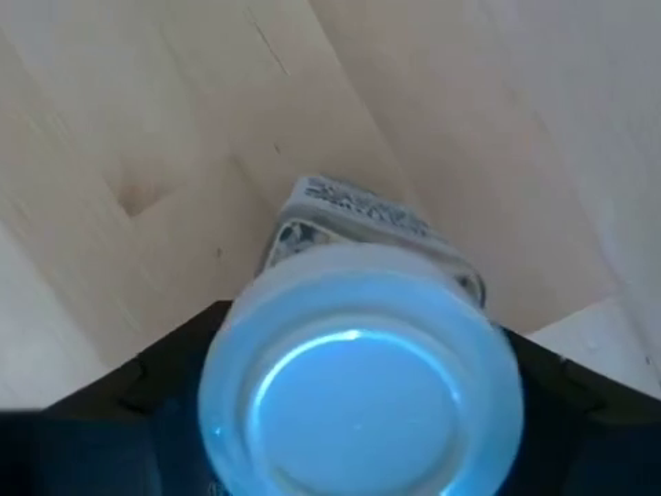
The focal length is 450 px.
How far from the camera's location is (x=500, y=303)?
169 mm

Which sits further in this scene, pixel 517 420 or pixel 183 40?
pixel 183 40

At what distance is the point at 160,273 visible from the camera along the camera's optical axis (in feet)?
0.546

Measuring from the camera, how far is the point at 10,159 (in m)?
0.155

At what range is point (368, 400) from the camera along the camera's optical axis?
0.059 m

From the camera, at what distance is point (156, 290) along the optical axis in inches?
6.62

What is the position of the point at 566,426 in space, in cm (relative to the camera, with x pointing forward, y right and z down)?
(6.4, 3.2, 2.4)

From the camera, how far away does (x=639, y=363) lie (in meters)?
0.175

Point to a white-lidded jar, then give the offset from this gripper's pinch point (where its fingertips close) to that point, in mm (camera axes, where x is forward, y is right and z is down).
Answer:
[360, 372], offset (-52, 2, -2)

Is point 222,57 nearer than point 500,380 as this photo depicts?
No

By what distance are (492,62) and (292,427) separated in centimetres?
13.4

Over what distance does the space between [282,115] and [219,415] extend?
0.114 metres

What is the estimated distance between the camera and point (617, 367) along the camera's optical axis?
0.576 ft

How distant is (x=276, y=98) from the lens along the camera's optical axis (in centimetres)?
15.0

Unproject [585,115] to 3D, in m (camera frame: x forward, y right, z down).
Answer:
(0.152, 0.083, -0.043)

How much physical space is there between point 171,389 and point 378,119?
11.6 cm

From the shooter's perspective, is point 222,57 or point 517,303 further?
point 517,303

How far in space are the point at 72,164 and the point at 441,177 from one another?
0.433ft
